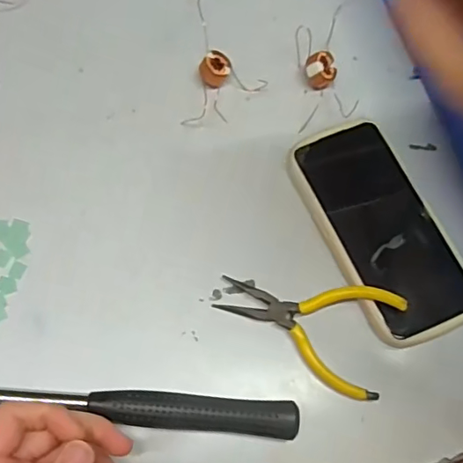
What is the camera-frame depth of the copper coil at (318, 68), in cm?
41.6
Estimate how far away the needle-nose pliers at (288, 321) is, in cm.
35.6
